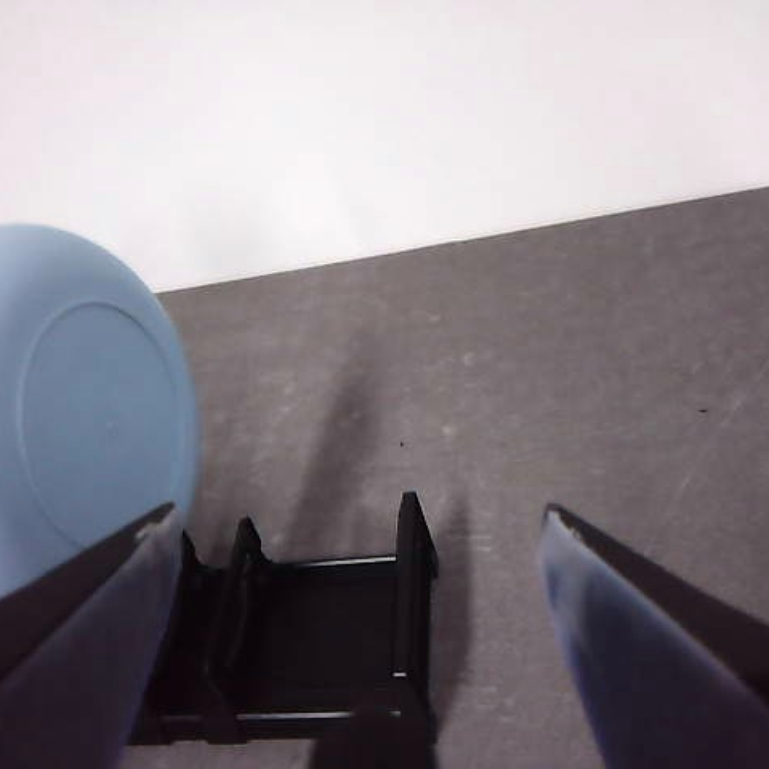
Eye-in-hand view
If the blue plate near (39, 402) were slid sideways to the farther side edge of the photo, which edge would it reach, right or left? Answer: right
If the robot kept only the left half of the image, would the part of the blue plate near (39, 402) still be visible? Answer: yes
